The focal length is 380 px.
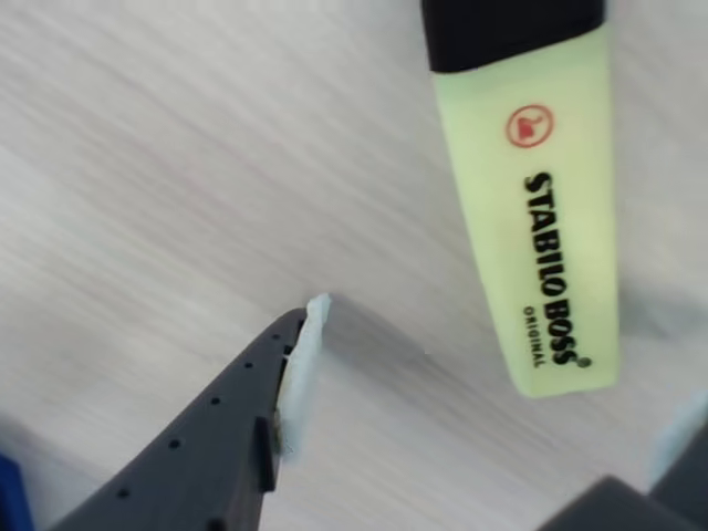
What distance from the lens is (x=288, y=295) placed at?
0.402 ft

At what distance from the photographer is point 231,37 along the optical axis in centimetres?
9.1

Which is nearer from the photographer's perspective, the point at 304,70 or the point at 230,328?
the point at 304,70

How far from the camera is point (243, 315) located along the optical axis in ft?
0.416

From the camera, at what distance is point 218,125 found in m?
0.100

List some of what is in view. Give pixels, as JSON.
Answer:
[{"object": "yellow pen", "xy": [535, 199]}]

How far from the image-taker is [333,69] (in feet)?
0.306

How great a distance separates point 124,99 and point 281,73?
41 mm

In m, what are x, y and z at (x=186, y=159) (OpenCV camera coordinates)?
(-0.037, -0.036, 0.105)

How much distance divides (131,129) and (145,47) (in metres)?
0.020

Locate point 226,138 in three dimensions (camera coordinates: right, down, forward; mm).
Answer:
(-26, -40, 102)

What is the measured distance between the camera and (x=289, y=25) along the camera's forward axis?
0.089 m

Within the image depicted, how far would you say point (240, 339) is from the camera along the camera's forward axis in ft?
0.429

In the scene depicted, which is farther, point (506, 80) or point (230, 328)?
point (230, 328)

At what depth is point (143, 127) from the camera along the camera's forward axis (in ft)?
0.333

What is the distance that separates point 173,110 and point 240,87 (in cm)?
1.9
